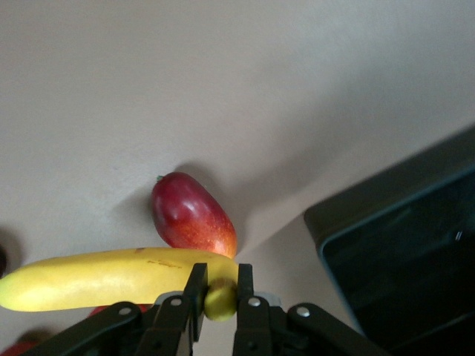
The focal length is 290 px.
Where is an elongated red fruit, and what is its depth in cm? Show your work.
Pixel: (190, 220)
Edge pixels: (152, 205), (229, 219)
Size in pixels = sqrt((229 - 152)^2 + (219 - 205)^2) = 78 px
Real size: about 7.8 cm
Depth = focal length * real size / size in pixels = 290 * 7.8 / 78 = 29.0 cm
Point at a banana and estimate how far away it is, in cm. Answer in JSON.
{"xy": [136, 274], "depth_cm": 16.1}
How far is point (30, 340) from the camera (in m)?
0.36
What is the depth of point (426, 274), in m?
0.35
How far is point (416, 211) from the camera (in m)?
0.33
